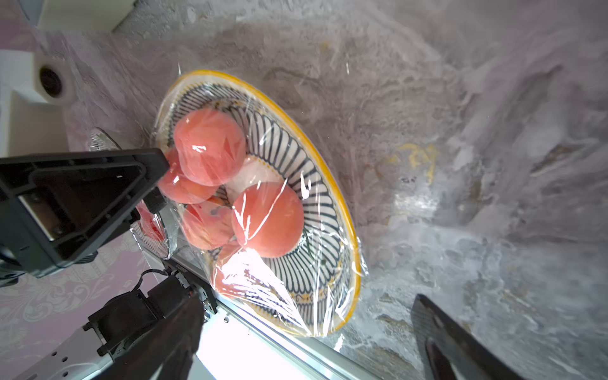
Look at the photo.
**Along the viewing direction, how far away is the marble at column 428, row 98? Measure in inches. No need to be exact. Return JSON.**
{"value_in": 4}

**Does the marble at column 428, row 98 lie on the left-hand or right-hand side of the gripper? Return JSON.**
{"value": "right"}

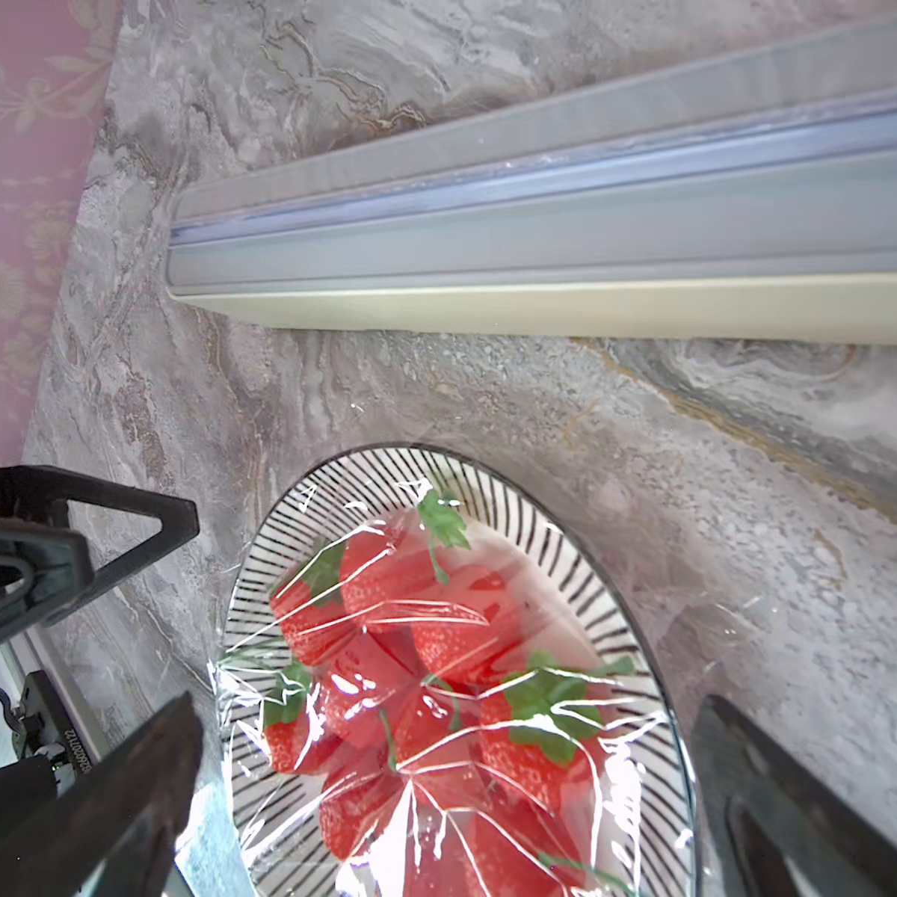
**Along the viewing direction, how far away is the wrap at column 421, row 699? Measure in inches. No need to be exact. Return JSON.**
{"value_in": 7}

